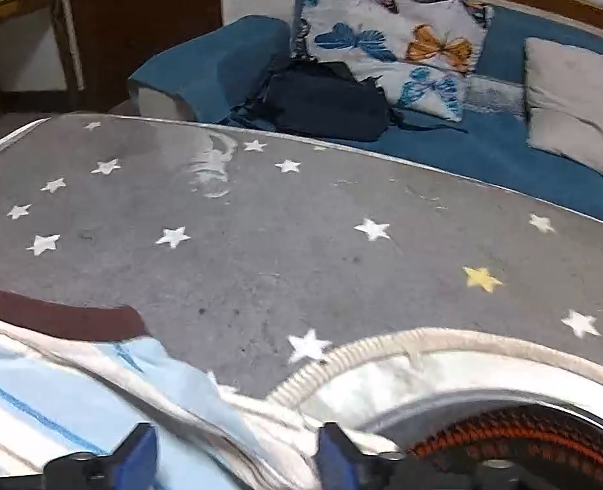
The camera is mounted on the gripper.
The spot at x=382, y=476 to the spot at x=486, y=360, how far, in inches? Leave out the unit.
7.2
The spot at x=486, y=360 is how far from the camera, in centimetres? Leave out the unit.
25.1
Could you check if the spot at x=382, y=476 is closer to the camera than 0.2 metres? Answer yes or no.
Yes.
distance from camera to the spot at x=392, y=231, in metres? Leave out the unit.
0.343
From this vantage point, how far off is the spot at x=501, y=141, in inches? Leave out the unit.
51.7
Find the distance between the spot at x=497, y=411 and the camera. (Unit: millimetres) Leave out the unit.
224
